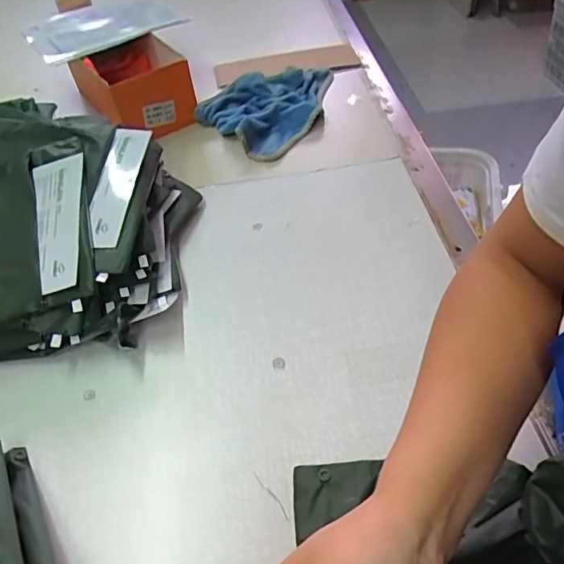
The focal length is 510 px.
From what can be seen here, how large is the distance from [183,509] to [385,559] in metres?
0.275

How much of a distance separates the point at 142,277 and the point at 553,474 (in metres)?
0.487

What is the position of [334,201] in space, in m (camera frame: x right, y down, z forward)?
(0.083, -0.129, 0.812)

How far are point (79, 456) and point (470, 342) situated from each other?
42.0 cm

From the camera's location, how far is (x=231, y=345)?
2.020 ft

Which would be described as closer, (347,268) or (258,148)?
(347,268)

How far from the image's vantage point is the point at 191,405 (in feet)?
1.857

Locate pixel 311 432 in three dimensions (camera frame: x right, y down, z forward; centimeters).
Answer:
(3.1, 15.6, 52.7)

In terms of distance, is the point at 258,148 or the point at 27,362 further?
the point at 258,148

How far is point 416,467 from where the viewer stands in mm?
295

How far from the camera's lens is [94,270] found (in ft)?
1.981

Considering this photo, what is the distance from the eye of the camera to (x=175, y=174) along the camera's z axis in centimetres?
82.2

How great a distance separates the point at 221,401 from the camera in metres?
0.567

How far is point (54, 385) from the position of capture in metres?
0.589

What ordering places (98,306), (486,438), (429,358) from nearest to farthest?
(486,438) < (429,358) < (98,306)

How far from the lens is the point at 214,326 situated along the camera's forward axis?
62.9cm

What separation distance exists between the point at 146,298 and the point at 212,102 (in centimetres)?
51.9

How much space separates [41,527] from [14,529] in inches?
1.03

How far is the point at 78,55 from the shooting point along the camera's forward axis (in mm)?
963

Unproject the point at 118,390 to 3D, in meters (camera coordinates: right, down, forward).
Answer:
(-0.190, 0.126, 0.587)

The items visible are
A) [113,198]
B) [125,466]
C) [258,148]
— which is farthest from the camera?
[258,148]

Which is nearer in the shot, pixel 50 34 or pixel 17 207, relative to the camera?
pixel 17 207

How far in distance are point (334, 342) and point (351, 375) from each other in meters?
0.055
